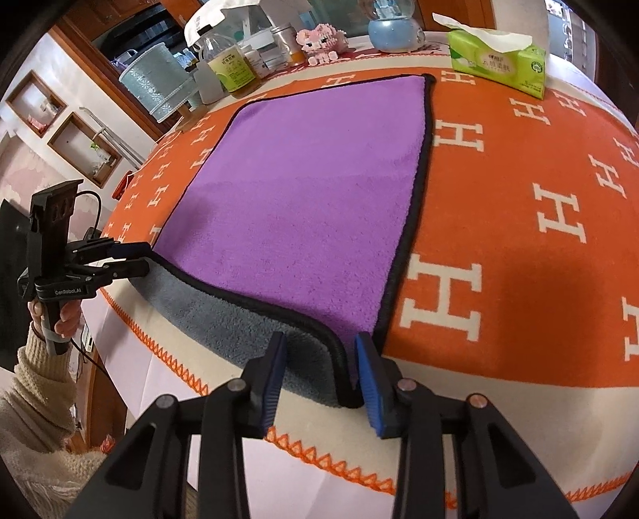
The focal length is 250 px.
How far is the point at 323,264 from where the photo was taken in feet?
0.52

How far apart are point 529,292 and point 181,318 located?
25.2cm

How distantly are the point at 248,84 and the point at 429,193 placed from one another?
463mm

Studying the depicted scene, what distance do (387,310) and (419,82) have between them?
0.26 metres

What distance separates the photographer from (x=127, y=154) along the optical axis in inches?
45.74

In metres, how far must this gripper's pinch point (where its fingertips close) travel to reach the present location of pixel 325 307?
0.02

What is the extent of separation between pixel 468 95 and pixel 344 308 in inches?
10.72

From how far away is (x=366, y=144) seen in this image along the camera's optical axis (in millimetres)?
190

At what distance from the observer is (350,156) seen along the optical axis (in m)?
0.19

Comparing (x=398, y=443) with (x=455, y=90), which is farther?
(x=455, y=90)

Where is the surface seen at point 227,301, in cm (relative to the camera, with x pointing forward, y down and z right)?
(15.9, 1.9, -6.4)

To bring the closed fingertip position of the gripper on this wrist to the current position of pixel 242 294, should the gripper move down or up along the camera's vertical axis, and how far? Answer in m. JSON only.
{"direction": "up", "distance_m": 0.023}

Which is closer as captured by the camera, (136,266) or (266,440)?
(266,440)

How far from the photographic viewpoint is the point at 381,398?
7.0 cm

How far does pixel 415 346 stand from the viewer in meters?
0.12

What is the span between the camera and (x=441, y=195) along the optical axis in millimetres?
150

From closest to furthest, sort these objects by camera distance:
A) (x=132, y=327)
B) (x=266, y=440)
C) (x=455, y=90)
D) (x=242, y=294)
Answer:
1. (x=266, y=440)
2. (x=242, y=294)
3. (x=455, y=90)
4. (x=132, y=327)

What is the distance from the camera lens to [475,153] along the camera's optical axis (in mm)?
152

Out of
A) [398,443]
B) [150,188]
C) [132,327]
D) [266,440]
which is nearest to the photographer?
[398,443]

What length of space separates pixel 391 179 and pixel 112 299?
417mm

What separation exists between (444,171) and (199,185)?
0.913 feet

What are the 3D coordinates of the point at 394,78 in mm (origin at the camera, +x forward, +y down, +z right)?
(219, -243, 92)

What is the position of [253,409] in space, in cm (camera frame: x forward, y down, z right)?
(6.7, 4.3, -2.1)

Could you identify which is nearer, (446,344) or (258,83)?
(446,344)

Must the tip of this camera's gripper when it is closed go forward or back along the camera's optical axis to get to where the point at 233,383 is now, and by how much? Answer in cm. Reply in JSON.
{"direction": "back", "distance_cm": 5.4}

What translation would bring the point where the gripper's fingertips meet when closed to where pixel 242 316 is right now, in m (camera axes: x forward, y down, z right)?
(0.017, -0.010, -0.050)

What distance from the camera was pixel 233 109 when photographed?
38.5 centimetres
